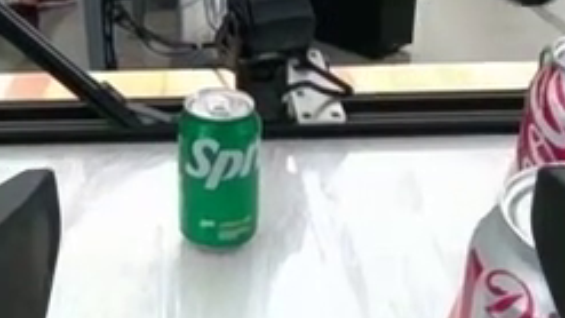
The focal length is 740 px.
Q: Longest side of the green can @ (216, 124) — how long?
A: about 0.133 meters
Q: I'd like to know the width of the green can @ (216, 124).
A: about 0.062 meters
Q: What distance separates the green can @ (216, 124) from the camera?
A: about 0.571 meters
